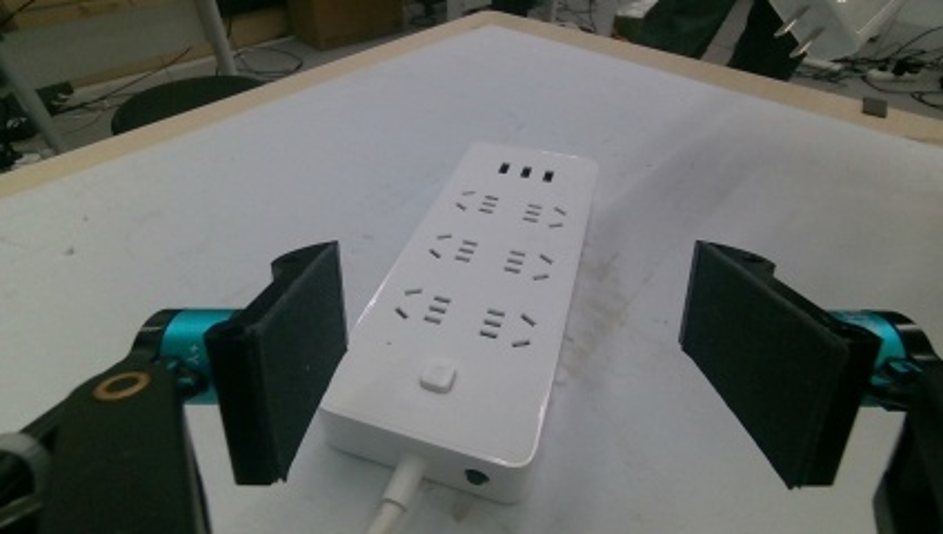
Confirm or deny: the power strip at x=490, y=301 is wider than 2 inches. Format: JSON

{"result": true}

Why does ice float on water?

Ice floats because it is less dense than liquid water.

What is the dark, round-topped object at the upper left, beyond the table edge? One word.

Stool

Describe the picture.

A white power strip with several sockets and three USB ports lies on a white tabletop between two black gripper fingers, with cables and clutter on the floor behind.

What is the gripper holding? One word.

Nothing

